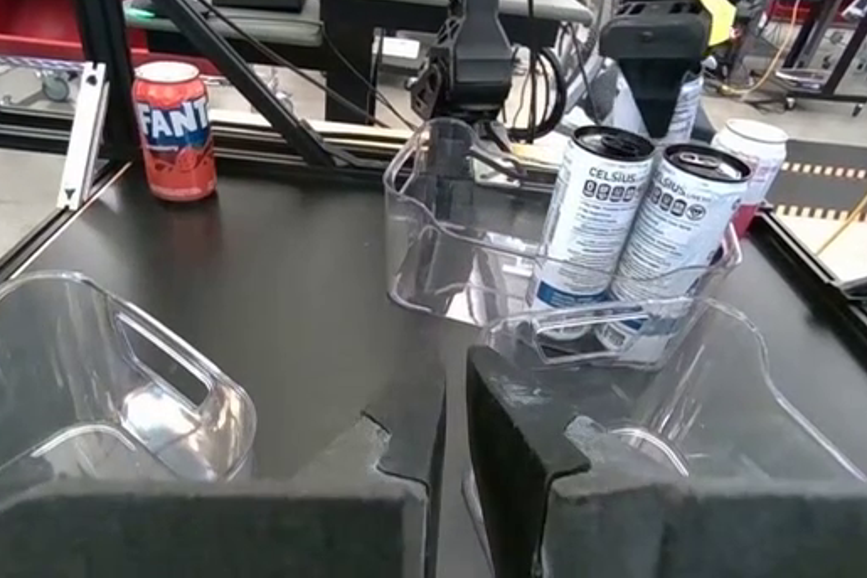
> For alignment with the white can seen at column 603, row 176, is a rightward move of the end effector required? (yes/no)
Yes
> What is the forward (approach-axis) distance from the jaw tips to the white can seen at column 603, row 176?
22.3cm
